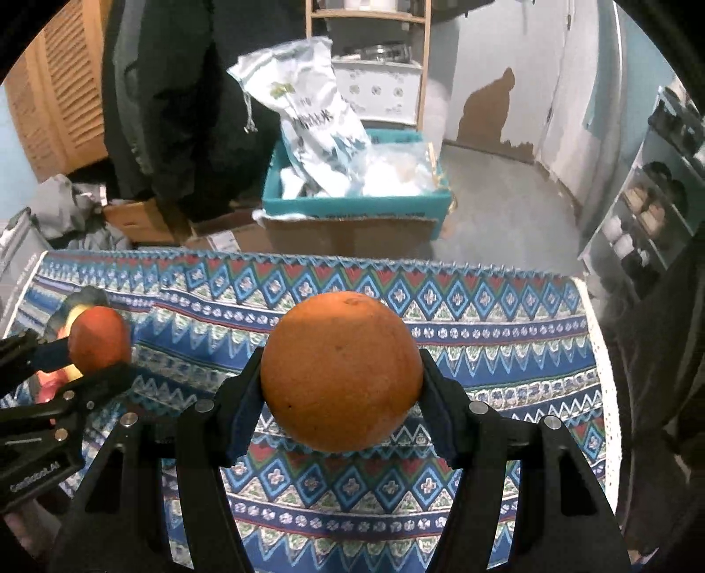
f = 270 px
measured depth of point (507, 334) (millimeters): 278
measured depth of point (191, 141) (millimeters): 472
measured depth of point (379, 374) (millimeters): 84
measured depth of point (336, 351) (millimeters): 86
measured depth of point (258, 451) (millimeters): 217
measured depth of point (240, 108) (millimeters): 462
